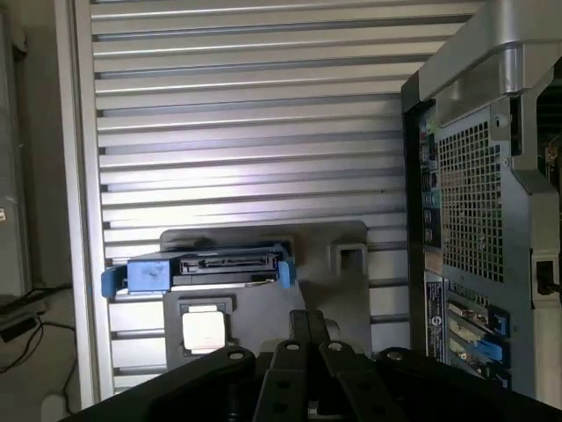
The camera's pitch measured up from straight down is 0 deg.
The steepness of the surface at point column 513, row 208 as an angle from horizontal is 89 deg.
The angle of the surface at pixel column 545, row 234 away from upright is 88 deg.
